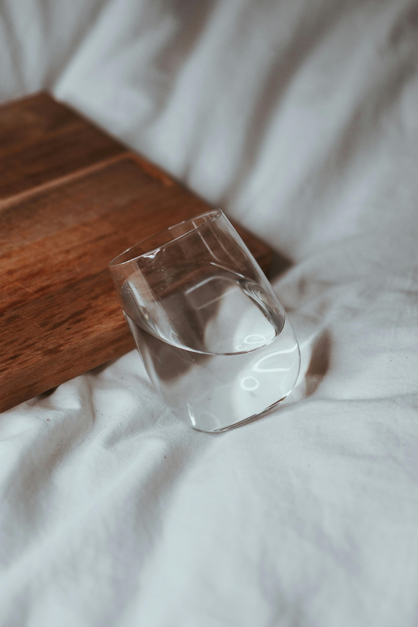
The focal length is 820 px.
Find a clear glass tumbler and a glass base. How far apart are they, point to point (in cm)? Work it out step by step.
Clear glass tumbler: at (207, 324), depth ~ 40.2 cm
Glass base: at (246, 419), depth ~ 40.9 cm
Offset across the image ~ 5.2 cm
Depth offset = 40.9 - 40.2 = 0.7 cm
Distance = sqrt(offset across the image**2 + depth offset**2) = sqrt(5.2**2 + 0.7**2) = 5.2 cm
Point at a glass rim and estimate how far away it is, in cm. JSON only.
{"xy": [167, 244], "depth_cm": 37.9}
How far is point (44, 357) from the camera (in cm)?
43.0
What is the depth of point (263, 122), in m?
0.571
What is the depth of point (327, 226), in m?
0.548
